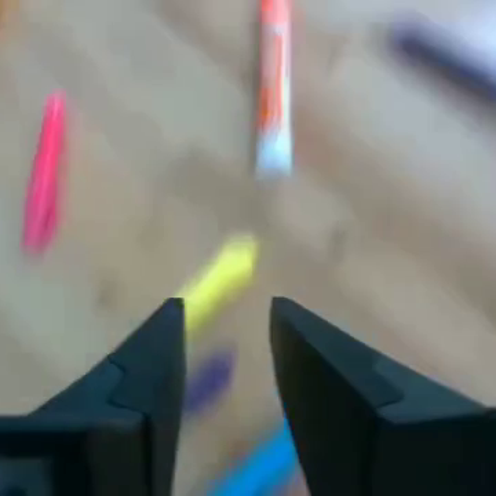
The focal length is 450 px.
With the gripper at the image centre, which of its sides is more likely to bump the red marker at [40, 207], right or left? Format: JSON
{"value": "left"}

Working left-to-right across the frame, which of the yellow marker at [225, 277] and the red marker at [40, 207] gets handled last, the red marker at [40, 207] or the yellow marker at [225, 277]? Format: JSON
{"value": "the yellow marker"}

